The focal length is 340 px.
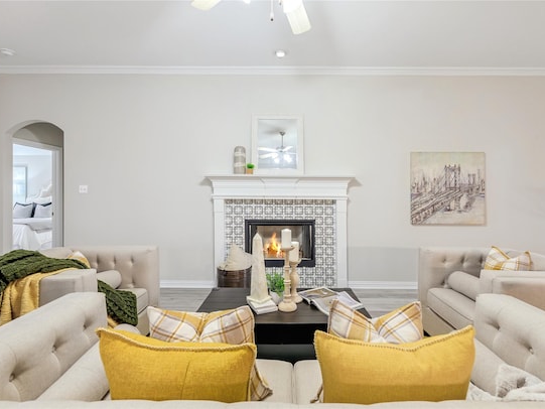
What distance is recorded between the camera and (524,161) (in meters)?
4.17

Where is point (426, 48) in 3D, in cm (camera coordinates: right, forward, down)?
(163, 360, -164)

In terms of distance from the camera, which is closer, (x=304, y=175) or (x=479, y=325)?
(x=479, y=325)

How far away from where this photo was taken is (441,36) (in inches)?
131

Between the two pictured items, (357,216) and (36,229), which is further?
(36,229)

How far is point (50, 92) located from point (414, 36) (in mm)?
4224

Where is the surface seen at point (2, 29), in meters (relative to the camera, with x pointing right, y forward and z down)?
(-2.54, 3.24, -1.65)

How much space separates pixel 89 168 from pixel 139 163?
0.62 m

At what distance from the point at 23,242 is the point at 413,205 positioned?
6591 mm

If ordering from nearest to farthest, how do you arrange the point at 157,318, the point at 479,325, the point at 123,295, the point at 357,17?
1. the point at 157,318
2. the point at 479,325
3. the point at 123,295
4. the point at 357,17

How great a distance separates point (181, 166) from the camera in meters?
4.24

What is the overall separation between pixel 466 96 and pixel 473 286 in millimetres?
2795

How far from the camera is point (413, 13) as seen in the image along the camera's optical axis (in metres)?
2.91

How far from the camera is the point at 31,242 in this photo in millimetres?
6374

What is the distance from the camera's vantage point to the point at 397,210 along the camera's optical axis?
4.21 metres

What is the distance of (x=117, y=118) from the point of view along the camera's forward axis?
424 cm

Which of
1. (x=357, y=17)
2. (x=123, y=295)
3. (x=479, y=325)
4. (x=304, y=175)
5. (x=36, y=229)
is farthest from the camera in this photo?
(x=36, y=229)

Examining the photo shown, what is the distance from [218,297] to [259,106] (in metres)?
2.56

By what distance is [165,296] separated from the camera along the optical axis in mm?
3890

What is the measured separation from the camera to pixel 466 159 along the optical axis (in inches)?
164

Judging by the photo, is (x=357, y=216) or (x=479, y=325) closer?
(x=479, y=325)

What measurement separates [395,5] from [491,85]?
7.13ft

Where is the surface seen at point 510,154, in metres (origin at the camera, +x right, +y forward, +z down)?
(2.91, 4.17, -0.61)
